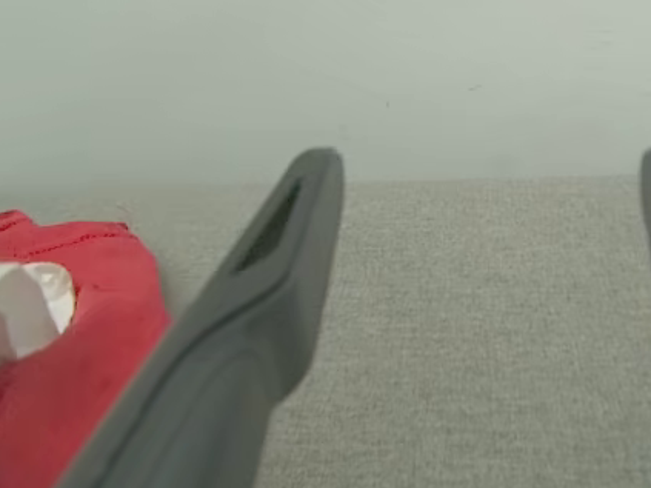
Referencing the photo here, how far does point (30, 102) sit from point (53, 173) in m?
0.065

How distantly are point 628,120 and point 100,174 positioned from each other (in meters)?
0.444

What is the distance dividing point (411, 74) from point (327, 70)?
6.6cm

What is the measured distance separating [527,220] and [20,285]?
0.217 metres

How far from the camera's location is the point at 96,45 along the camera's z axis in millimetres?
619

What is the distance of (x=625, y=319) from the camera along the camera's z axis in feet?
0.943

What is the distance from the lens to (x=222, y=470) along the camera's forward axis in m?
0.078

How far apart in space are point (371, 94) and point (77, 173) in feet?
0.877

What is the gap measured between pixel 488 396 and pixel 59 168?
52.3cm

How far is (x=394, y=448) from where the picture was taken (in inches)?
10.05

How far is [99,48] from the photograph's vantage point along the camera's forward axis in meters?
0.619

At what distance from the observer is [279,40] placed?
1.911ft

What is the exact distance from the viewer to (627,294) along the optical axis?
0.299m

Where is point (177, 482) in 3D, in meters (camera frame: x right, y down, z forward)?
(-0.013, 0.021, 0.074)

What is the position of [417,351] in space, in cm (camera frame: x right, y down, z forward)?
(3.5, 4.0, 29.0)

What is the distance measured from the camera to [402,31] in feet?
1.826

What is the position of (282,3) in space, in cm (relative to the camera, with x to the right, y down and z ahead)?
(-3.4, -18.1, 56.6)

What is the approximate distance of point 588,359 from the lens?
27.2 cm
